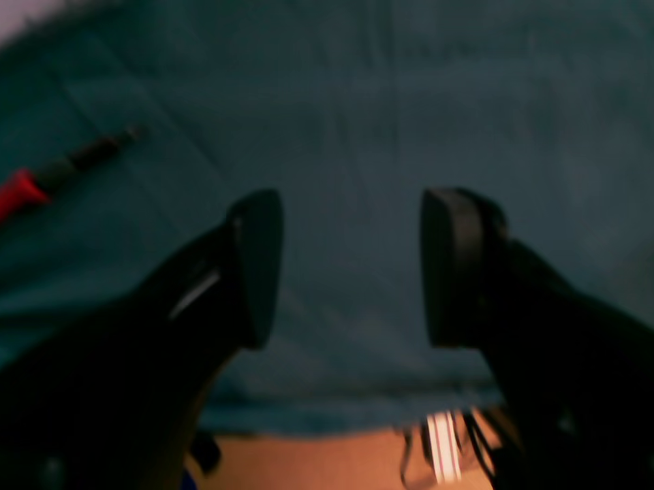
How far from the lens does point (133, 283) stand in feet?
0.684

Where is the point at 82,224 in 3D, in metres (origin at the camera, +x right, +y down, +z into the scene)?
(-0.130, -0.011, 0.212)

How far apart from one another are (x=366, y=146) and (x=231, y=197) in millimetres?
76

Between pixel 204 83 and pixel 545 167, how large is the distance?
0.612 ft

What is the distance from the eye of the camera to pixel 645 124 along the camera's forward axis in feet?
0.589

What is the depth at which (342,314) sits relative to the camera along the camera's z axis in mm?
193

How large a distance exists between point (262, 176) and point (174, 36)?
0.292 ft

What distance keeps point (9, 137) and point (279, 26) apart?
6.21 inches

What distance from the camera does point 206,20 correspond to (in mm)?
205

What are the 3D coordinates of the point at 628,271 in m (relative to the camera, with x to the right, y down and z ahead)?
(0.159, 0.014, 0.179)

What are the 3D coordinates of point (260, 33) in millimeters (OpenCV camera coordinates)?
(-35, -113, 202)

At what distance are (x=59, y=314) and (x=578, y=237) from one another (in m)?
0.279

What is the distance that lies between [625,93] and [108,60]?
10.88 inches

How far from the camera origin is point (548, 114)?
0.604ft

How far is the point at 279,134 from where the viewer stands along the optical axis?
20.0 cm

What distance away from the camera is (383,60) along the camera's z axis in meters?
0.194

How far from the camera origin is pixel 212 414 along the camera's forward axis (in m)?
0.201

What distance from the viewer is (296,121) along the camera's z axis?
0.199 metres
